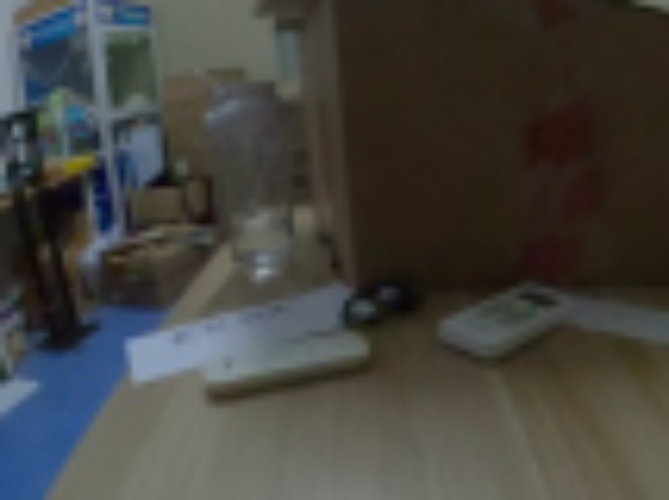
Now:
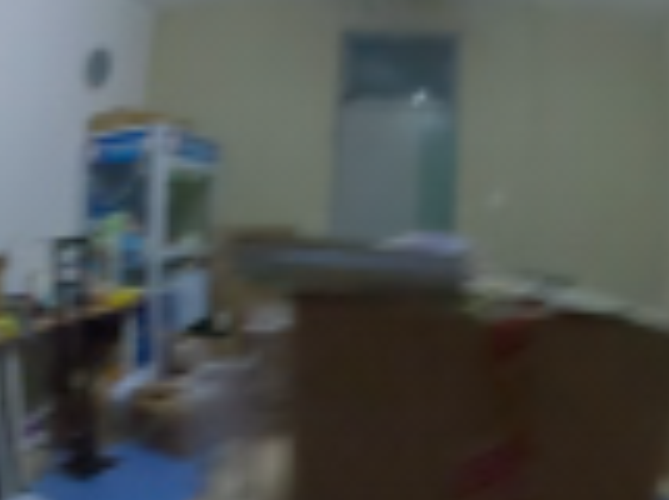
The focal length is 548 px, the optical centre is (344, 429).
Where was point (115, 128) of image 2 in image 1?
[44, 12]
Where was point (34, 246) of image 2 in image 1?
out of view
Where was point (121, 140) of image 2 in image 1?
[52, 22]
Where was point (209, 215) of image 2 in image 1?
[152, 73]
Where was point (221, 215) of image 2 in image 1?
[165, 71]
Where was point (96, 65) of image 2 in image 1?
out of view
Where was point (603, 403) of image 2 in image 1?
[651, 77]
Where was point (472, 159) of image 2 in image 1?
out of view
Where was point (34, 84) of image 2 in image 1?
out of view
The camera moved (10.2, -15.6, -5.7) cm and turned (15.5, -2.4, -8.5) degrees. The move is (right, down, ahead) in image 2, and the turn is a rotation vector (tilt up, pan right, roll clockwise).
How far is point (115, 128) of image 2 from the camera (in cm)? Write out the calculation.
Match in image 1: (44, 12)
Lens distortion: too large to triangulate
Depth ≈ 298.7 cm
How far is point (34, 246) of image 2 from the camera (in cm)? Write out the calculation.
Match in image 1: out of view, so can't triangulate
Depth ≈ 271.5 cm
